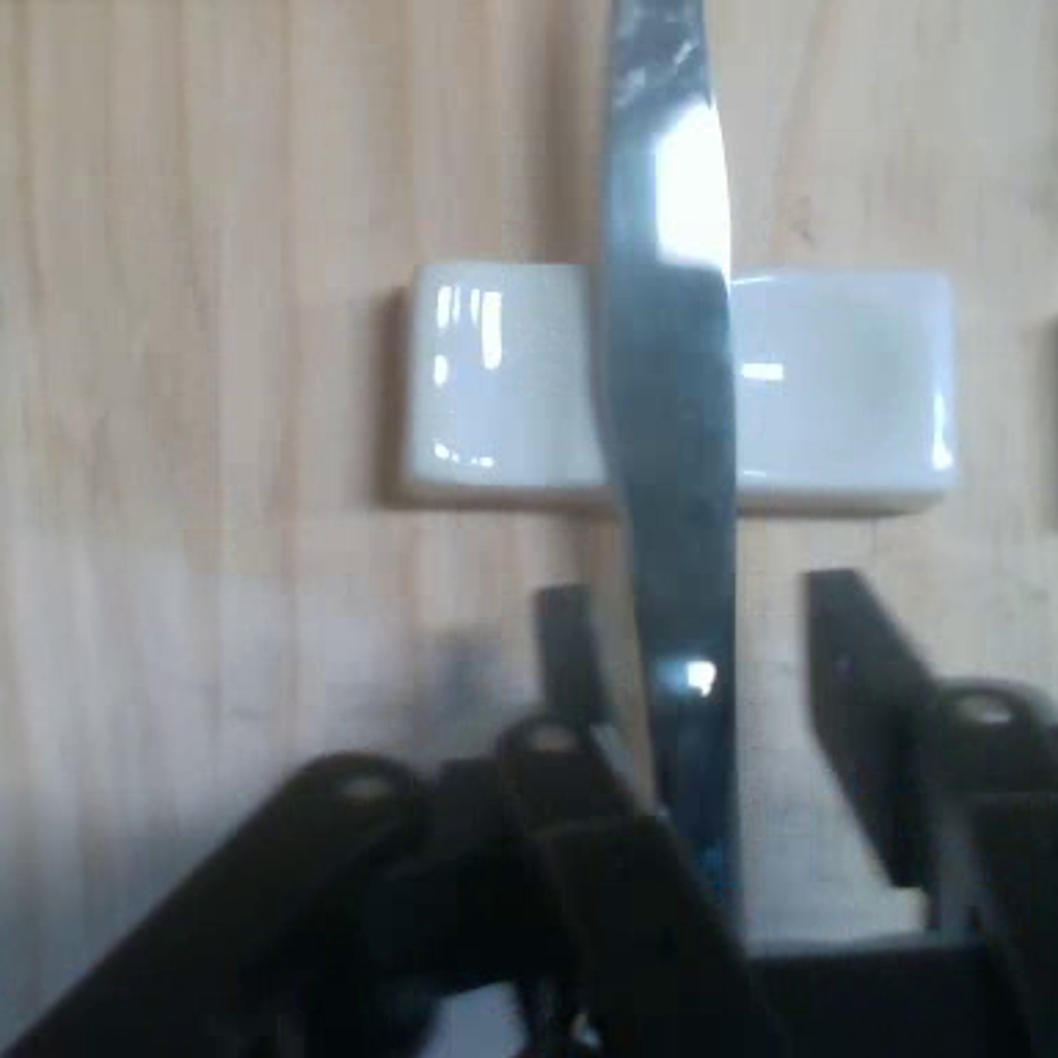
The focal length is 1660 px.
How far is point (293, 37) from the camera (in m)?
0.25
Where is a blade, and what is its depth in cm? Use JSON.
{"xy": [668, 425], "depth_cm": 21.3}
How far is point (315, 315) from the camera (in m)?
0.24
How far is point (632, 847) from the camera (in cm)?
11.4
